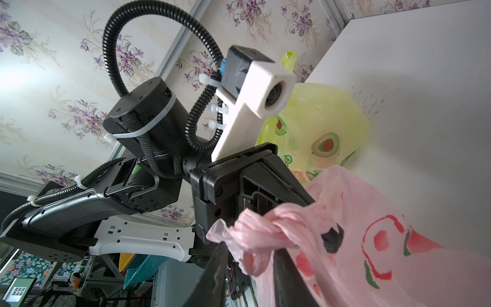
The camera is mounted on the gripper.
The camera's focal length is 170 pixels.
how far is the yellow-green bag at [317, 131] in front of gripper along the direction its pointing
8.9 in

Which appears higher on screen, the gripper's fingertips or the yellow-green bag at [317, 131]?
the yellow-green bag at [317, 131]

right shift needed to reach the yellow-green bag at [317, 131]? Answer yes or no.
yes

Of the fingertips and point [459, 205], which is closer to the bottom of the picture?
the fingertips

